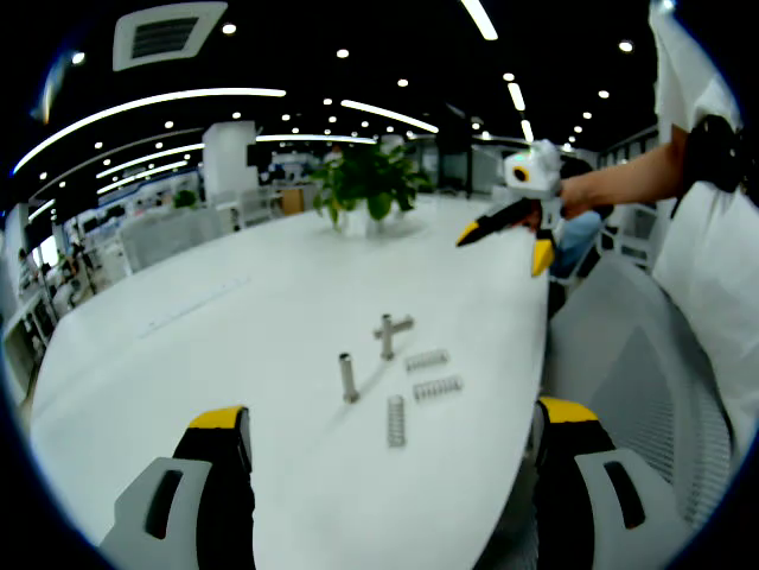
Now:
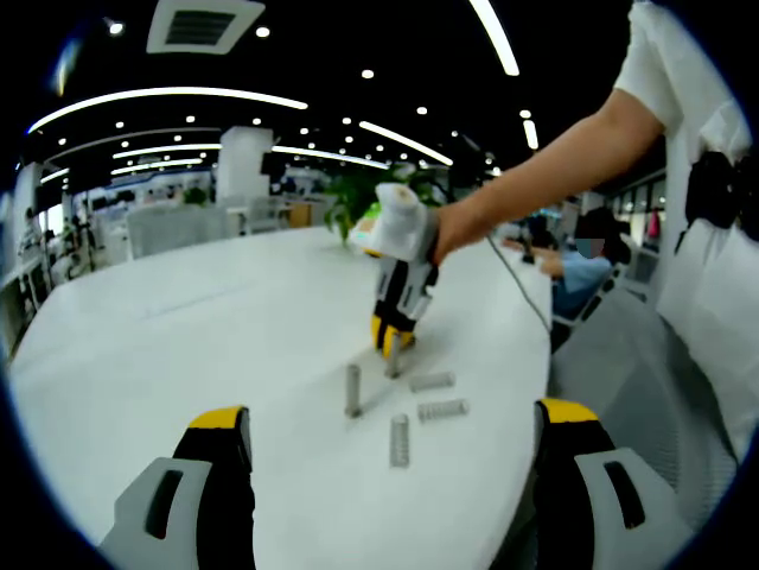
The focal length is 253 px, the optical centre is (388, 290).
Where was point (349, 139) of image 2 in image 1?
[332, 119]
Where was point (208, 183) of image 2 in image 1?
[196, 183]
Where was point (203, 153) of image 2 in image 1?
[187, 155]
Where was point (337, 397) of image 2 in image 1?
[334, 384]
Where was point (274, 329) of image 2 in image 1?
[272, 323]
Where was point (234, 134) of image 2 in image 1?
[215, 131]
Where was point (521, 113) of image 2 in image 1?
[504, 76]
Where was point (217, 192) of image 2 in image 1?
[206, 191]
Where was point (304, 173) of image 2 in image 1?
[292, 159]
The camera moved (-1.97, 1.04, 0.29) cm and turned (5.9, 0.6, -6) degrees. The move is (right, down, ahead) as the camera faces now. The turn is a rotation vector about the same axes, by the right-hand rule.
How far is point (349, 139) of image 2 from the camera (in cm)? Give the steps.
Same point in image 1: (332, 119)
Lens distortion: too large to triangulate
Estimated depth ≈ 538.2 cm
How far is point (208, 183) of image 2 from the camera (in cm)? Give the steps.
Same point in image 1: (196, 183)
Lens distortion: too large to triangulate
Estimated depth ≈ 432.2 cm
